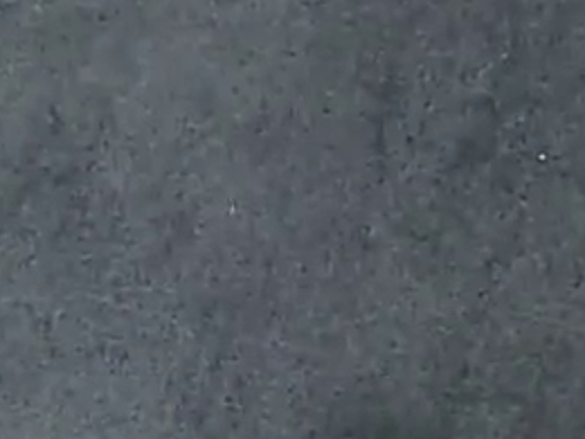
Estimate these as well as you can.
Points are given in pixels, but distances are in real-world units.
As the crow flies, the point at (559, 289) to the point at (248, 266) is 5 centimeters.
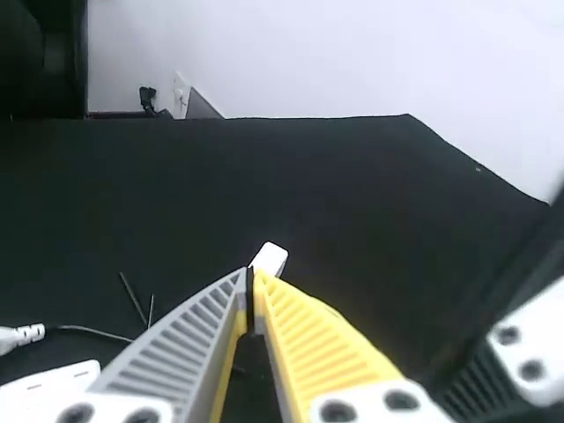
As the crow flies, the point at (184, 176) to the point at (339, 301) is 20 centimeters.
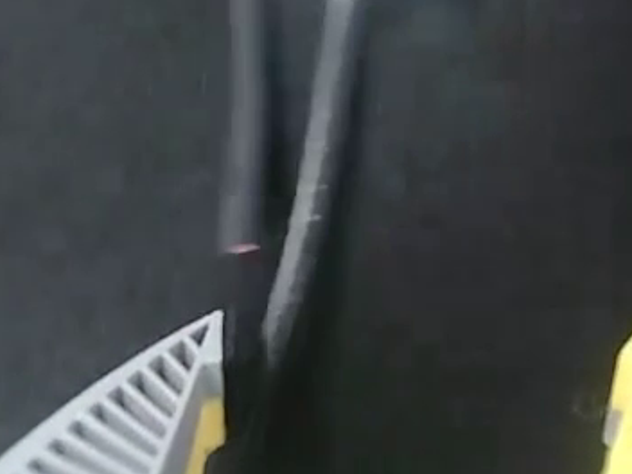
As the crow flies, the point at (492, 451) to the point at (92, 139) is 8 centimeters.
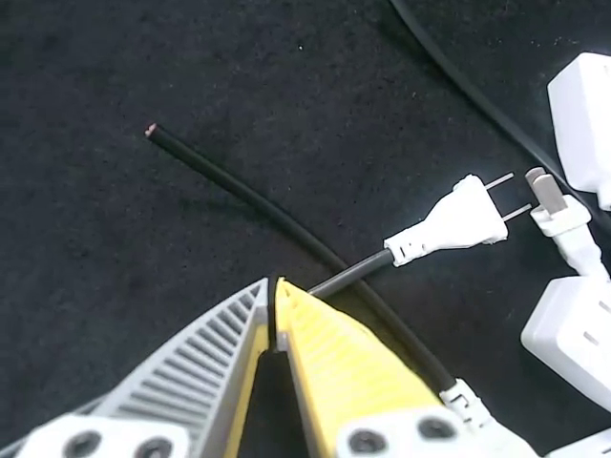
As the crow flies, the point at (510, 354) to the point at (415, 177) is 7 centimeters.
